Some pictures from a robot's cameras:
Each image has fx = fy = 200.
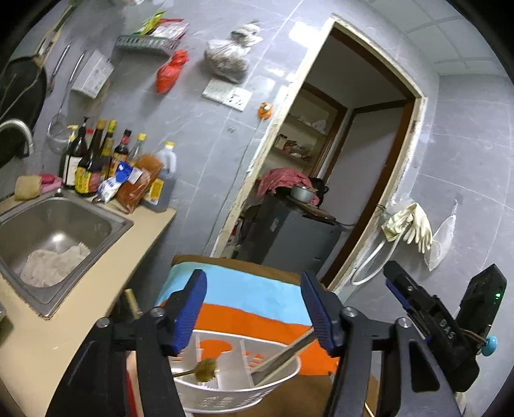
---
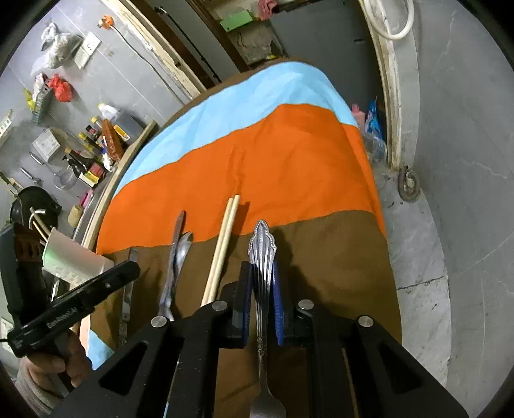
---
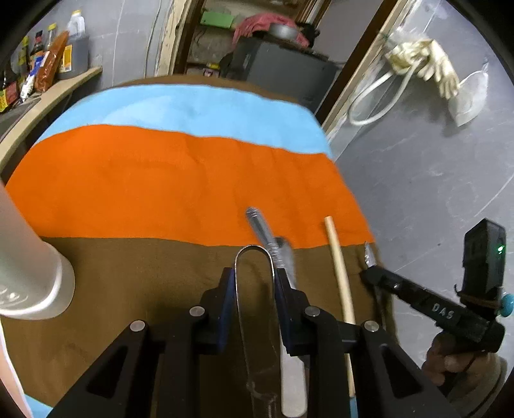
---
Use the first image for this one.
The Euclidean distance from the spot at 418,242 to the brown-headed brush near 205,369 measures 977 millimetres.
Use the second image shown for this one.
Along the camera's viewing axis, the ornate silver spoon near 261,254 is 121 millimetres out.
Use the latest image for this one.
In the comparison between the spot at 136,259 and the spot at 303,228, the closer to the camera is the spot at 136,259.
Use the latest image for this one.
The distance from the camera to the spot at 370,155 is 693 millimetres.
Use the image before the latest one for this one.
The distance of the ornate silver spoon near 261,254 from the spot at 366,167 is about 155 millimetres.
